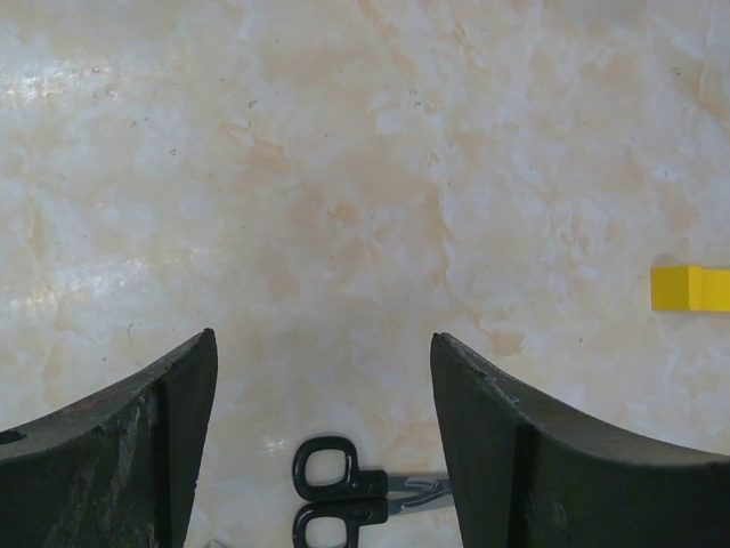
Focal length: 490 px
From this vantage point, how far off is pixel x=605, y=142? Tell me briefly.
Approximately 298 millimeters.
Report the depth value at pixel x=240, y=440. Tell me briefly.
Maybe 235 millimeters.
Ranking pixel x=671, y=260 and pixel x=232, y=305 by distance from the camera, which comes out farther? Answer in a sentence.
Pixel x=671, y=260 is further.
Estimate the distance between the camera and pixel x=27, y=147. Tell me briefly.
About 219 millimeters.
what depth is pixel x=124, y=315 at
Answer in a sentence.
It's about 225 millimeters away.
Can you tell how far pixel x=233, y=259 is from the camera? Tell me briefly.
Looks like 239 millimeters.
